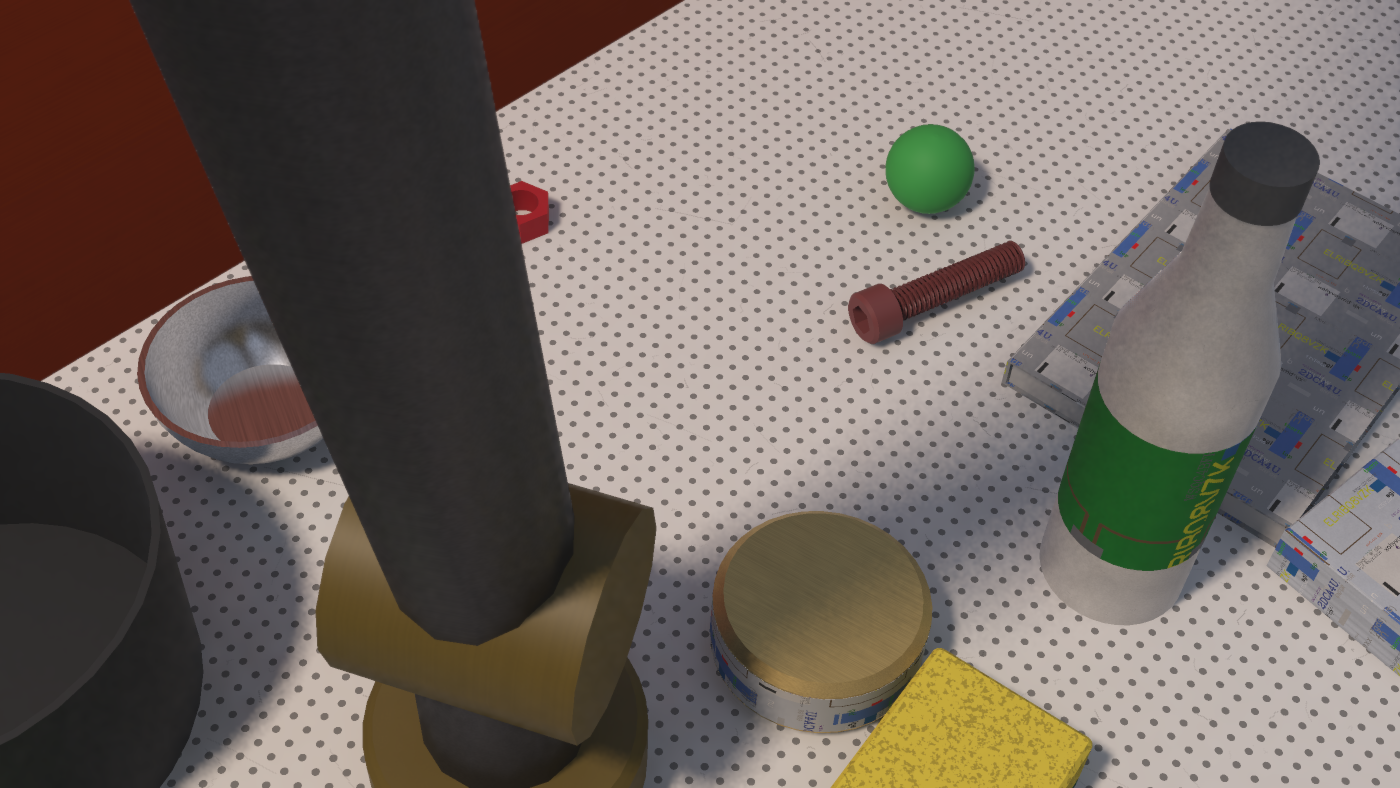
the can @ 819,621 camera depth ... 26.1 inches
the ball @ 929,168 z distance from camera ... 32.4 inches
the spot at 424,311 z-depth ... 14.6 inches
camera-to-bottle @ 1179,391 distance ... 23.6 inches
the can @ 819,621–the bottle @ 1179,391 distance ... 6.3 inches
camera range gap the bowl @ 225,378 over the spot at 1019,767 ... 5.4 inches
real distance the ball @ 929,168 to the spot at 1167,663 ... 10.2 inches
